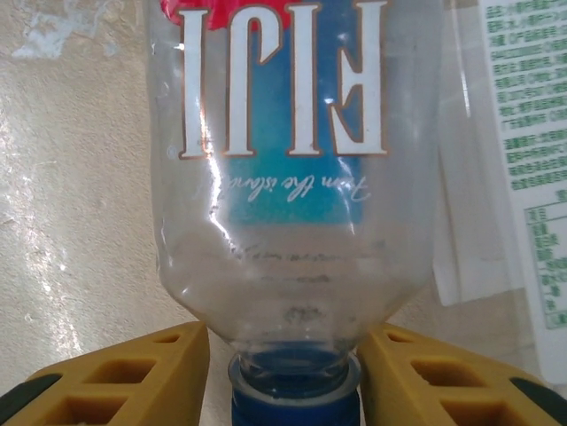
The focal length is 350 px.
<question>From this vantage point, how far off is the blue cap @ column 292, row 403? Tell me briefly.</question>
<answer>Estimated at 0.069 metres.</answer>
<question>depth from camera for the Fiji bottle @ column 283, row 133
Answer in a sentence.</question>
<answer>It's roughly 0.061 metres from the lens.</answer>
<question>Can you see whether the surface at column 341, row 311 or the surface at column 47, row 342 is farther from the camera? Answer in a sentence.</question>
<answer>The surface at column 47, row 342 is more distant.</answer>
